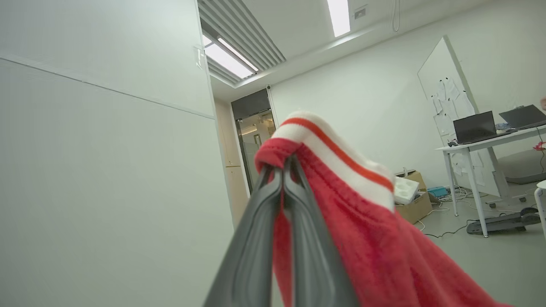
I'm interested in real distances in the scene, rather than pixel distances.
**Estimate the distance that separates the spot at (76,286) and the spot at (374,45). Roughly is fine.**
Approximately 3493 millimeters

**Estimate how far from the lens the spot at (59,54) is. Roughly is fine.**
Approximately 487 millimeters

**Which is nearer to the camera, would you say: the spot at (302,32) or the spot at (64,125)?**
The spot at (64,125)

